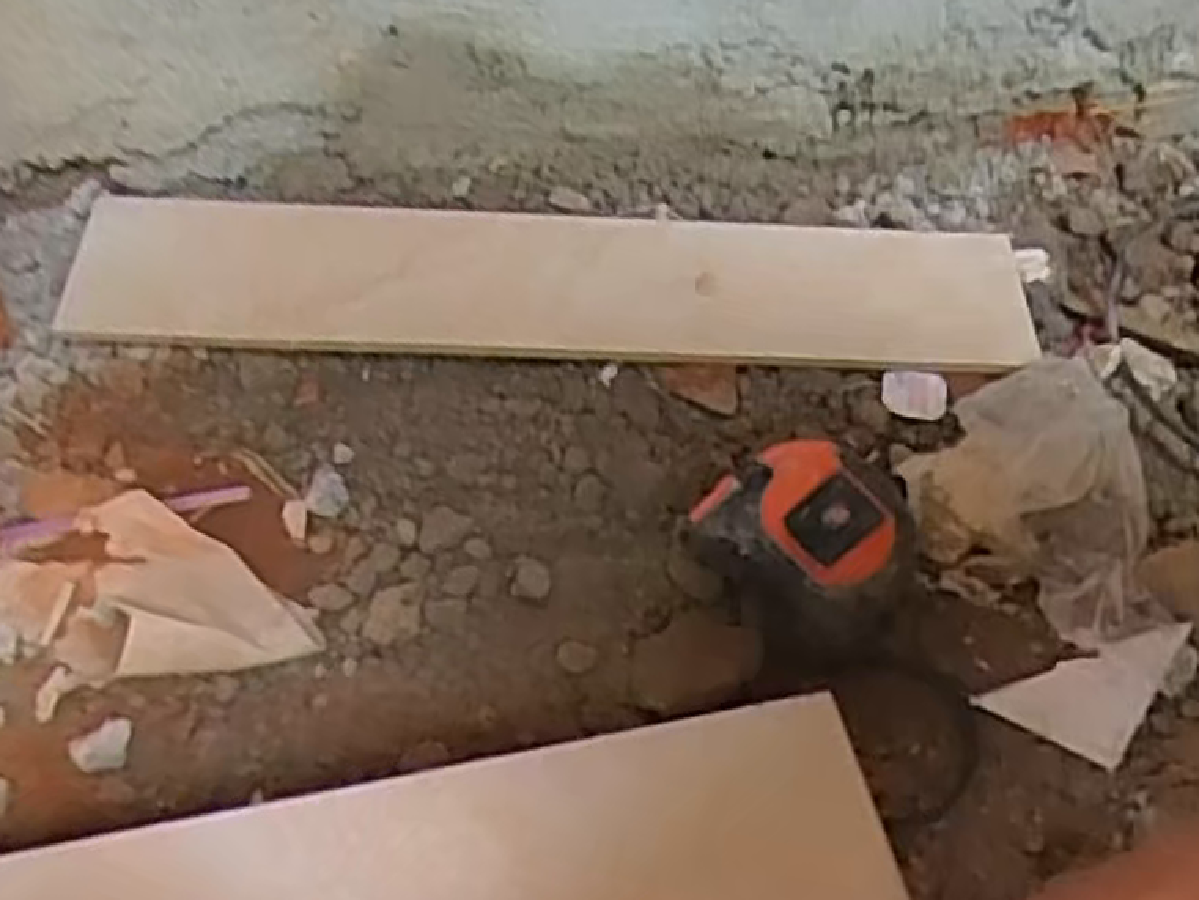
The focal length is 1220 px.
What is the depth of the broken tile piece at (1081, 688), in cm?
50.0
